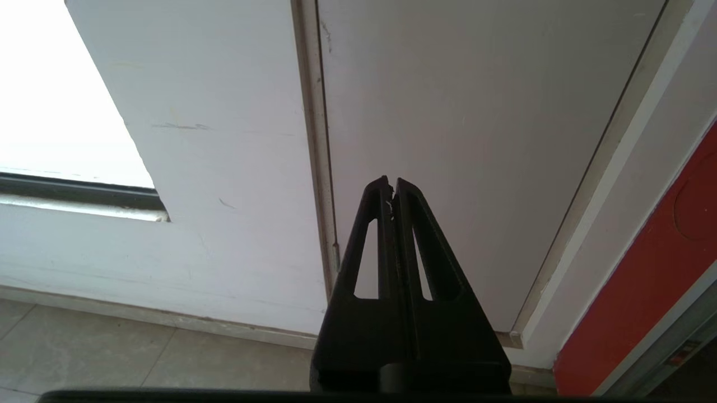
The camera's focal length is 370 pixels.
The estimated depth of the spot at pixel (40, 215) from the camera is 1016 millimeters.
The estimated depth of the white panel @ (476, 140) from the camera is 689 millimeters.
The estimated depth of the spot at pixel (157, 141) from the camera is 777 millimeters.
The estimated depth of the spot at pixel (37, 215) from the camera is 1021 millimeters.
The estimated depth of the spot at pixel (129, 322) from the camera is 1286 millimeters.
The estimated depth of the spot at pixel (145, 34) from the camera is 632 millimeters.
